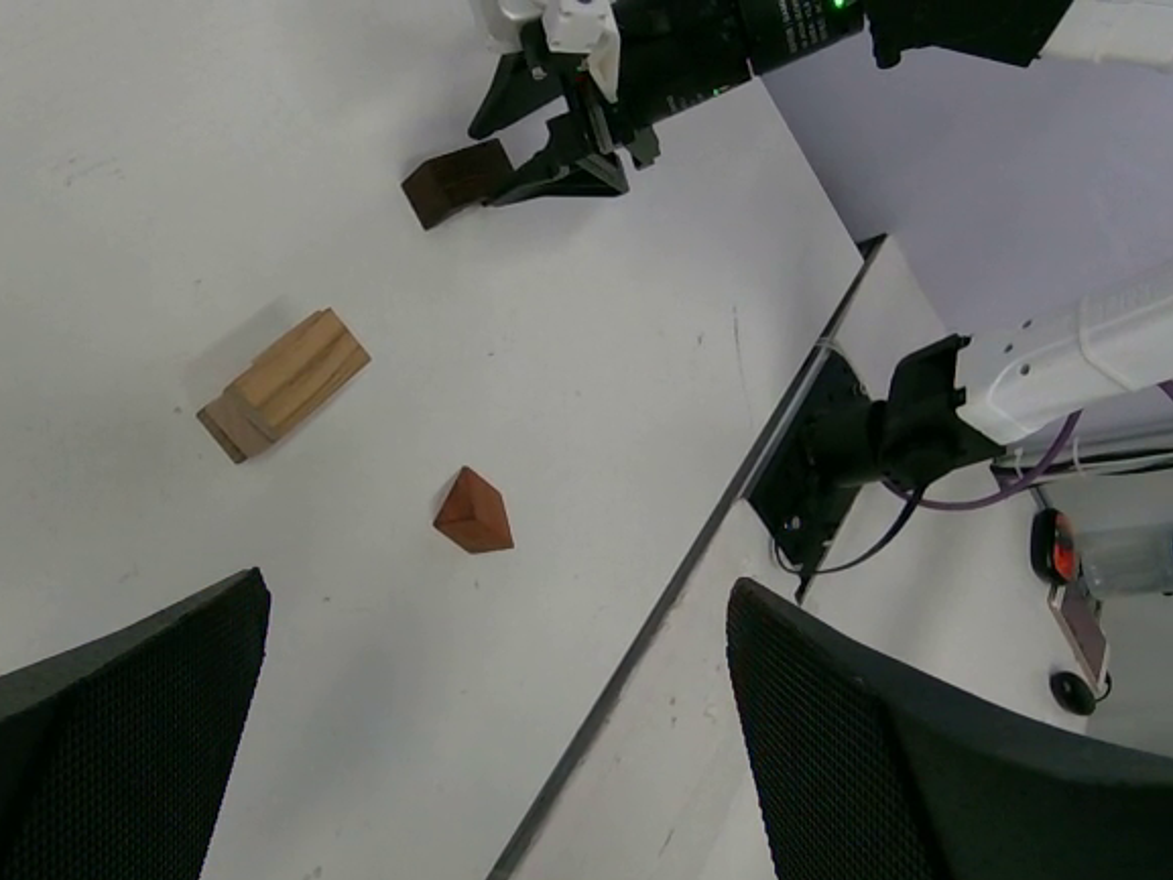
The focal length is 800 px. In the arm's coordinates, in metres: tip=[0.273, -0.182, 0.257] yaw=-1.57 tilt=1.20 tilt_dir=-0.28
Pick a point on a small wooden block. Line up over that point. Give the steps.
Small wooden block: pixel (470, 519)
Where the gripper would land: (181, 637)
Offset right in the picture ≈ 0.126 m
Offset up in the picture ≈ 0.064 m
Picture right, in the arm's axes = (cos(yaw), sin(yaw)) = (cos(-1.57), sin(-1.57)) = (0.001, -1.000)
Picture up, in the arm's axes = (-sin(yaw), cos(yaw)) = (1.000, 0.001)
Move = offset right * picture right + offset up * picture up = 0.126 * (0.001, -1.000) + 0.064 * (1.000, 0.001) = (0.064, -0.126) m
New position = tip + move = (0.273, -0.182) + (0.064, -0.126) = (0.337, -0.308) m
Distance to move = sqrt(0.064^2 + (-0.126)^2) = 0.141 m
Lined up to begin with (within 0.02 m)? 0.141 >= 0.02, so no
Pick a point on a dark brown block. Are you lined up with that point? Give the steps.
Dark brown block: pixel (456, 181)
Where the gripper would land: (181, 637)
Offset right in the picture ≈ 0.113 m
Offset up in the picture ≈ 0.257 m
Picture right, in the arm's axes = (cos(yaw), sin(yaw)) = (cos(-1.57), sin(-1.57)) = (0.001, -1.000)
Picture up, in the arm's axes = (-sin(yaw), cos(yaw)) = (1.000, 0.001)
Move = offset right * picture right + offset up * picture up = 0.113 * (0.001, -1.000) + 0.257 * (1.000, 0.001) = (0.257, -0.113) m
New position = tip + move = (0.273, -0.182) + (0.257, -0.113) = (0.530, -0.295) m
Distance to move = sqrt(0.257^2 + (-0.113)^2) = 0.281 m
Lined up (within 0.02 m)? 0.281 >= 0.02, so no
